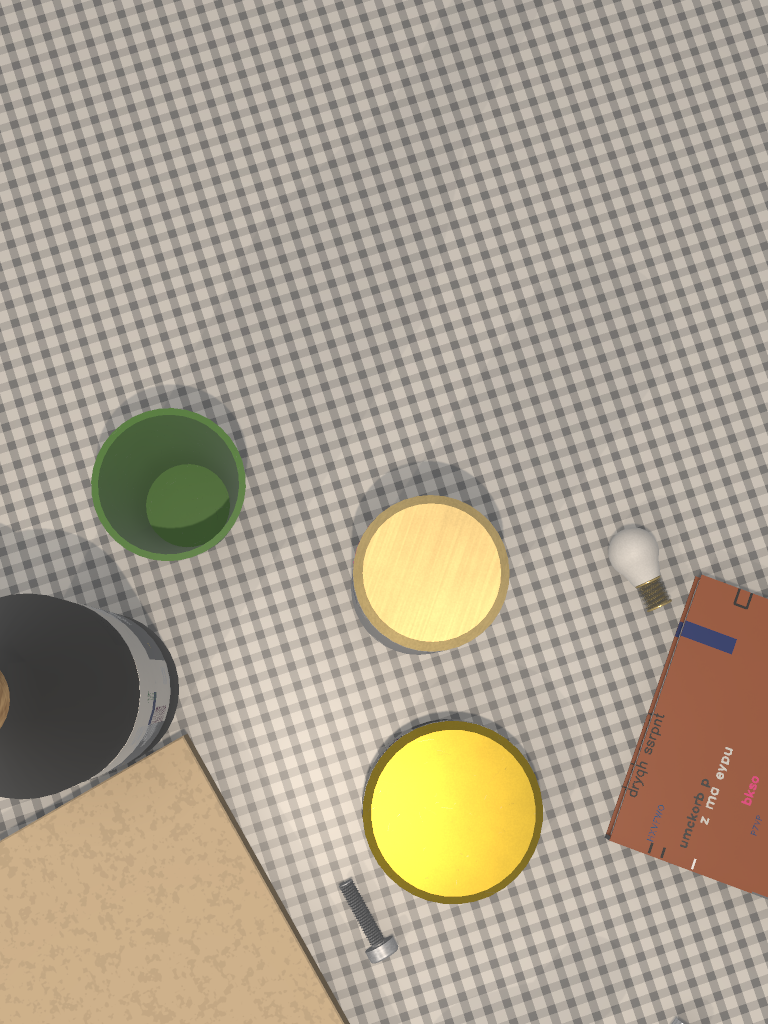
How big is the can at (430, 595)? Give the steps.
Real size ~ 6.6 cm
Opposite edges: (430, 495), (430, 653)
Size in the image = 653 - 495 = 158 px
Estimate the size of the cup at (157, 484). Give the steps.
Real size ~ 6.7 cm
Opposite edges: (91, 484), (245, 484)
Size in the image = 245 - 91 = 154 px
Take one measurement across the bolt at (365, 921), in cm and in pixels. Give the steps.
Real size ~ 4.0 cm
Opposite edges: (344, 883), (386, 957)
Size in the image = sqrt((386 - 344)**2 + (957 - 883)**2) = 85 px
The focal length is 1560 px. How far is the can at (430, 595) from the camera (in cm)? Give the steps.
Distance = focal length * real size / size in the image = 1560 * 6.6 / 158 = 65.2 cm
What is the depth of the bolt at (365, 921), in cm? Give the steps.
Distance = focal length * real size / size in the image = 1560 * 4.0 / 85 = 73.4 cm
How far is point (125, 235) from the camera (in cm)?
78.7
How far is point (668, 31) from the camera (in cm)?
80.6
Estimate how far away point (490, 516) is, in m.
0.777
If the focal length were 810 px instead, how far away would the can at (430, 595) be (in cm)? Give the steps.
Distance = focal length * real size / size in the image = 810 * 6.6 / 158 = 33.8 cm
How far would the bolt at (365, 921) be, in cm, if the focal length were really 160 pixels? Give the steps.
Distance = focal length * real size / size in the image = 160 * 4.0 / 85 = 7.5 cm
